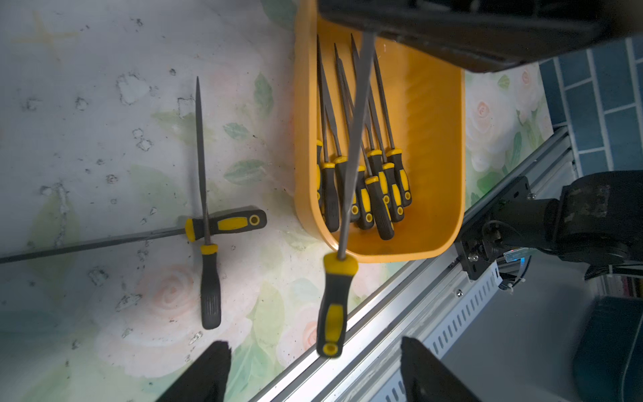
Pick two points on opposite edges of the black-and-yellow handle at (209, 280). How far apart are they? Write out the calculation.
Physical span ≈ 5.9 cm
Edges: (209, 244), (211, 328)
Apparent span = √((211 − 209)² + (328 − 244)²) = 84 px
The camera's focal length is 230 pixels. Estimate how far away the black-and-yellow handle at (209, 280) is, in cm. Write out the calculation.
Distance = focal length × physical span / apparent span = 230 × 5.9 / 84 = 16.2 cm
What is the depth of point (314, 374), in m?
0.220
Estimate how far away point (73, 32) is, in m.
0.146
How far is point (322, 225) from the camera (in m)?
0.150
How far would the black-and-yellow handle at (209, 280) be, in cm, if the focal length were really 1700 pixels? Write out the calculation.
Distance = focal length × physical span / apparent span = 1700 × 5.9 / 84 = 119.4 cm
